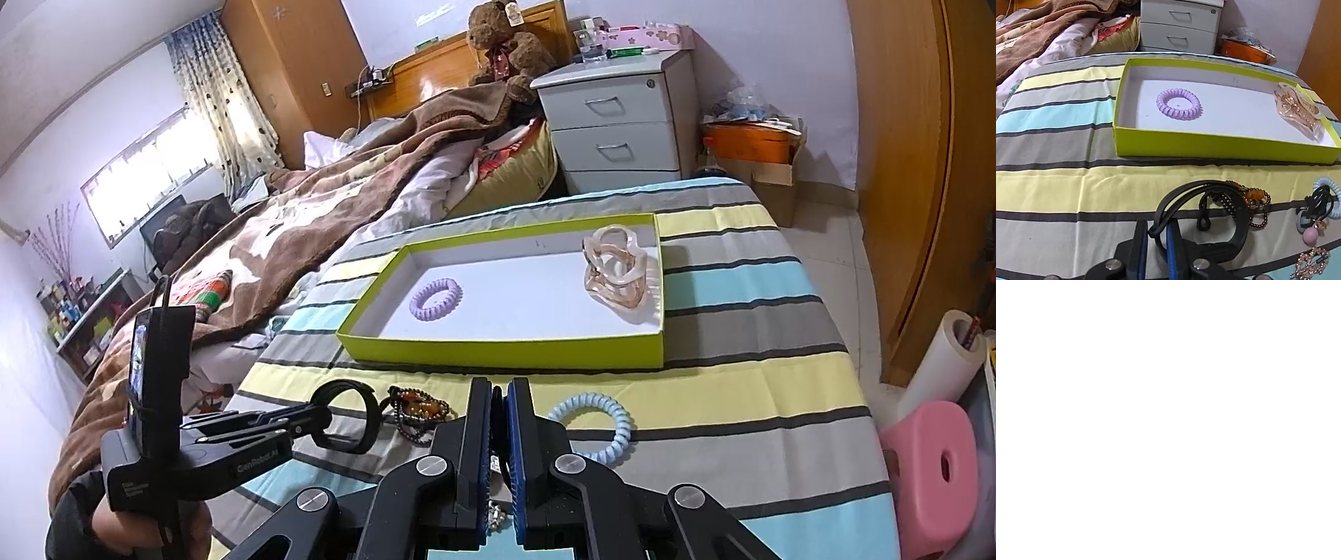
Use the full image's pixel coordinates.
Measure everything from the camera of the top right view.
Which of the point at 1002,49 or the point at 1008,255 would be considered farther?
the point at 1002,49

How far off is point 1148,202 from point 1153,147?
4.7 cm

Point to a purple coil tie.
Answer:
[1179,105]

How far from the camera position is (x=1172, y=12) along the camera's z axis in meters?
0.86

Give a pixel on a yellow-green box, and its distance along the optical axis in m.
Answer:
(1225, 146), 0.177 m

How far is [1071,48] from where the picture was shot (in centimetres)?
56.3

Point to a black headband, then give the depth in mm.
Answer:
(1240, 225), 126 mm

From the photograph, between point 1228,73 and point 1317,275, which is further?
point 1228,73

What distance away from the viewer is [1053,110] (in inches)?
8.87

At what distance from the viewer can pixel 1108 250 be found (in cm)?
12.3

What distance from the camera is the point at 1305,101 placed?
0.25 m

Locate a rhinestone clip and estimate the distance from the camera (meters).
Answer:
(1311, 263), 0.121 meters

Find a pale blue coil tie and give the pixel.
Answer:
(1334, 200)

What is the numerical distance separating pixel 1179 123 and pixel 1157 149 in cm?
5.4

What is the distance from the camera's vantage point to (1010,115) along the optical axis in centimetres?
21.6

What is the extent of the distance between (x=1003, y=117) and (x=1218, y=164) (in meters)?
0.28

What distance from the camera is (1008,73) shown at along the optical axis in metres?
0.41

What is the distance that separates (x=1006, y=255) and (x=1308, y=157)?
1.026 ft

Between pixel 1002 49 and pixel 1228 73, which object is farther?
pixel 1002 49

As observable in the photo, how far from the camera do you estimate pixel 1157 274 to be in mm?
115

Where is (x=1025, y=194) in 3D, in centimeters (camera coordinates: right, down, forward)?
(-12.5, 4.3, 14.3)

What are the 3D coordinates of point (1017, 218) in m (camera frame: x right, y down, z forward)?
(-0.126, 0.060, 0.126)

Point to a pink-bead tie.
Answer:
[1311, 236]
